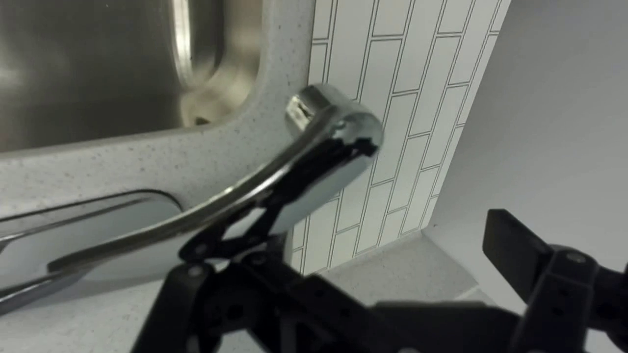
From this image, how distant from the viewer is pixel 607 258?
350 millimetres

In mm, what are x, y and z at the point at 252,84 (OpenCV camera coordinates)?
(-44, -65, 251)

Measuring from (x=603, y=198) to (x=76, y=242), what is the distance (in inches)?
17.51

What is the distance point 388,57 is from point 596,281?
0.223m

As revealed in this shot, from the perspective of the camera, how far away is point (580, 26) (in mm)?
371

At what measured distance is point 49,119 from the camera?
11.24 inches

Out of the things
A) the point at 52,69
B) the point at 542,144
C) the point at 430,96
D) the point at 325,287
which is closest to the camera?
the point at 325,287

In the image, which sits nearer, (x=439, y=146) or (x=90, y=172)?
(x=90, y=172)

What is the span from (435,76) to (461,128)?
0.099m

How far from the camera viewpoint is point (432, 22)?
29.5 cm

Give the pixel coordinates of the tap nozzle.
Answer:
(230, 210)

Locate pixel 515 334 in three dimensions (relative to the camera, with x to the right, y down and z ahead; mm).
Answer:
(42, 33, 75)

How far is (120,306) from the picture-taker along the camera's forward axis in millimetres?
276

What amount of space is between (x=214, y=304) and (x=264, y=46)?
17.7 cm

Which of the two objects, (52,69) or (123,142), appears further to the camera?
(52,69)

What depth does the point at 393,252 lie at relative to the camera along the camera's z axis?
0.461 meters

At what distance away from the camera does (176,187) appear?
246 mm

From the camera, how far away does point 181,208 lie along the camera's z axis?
0.837 ft
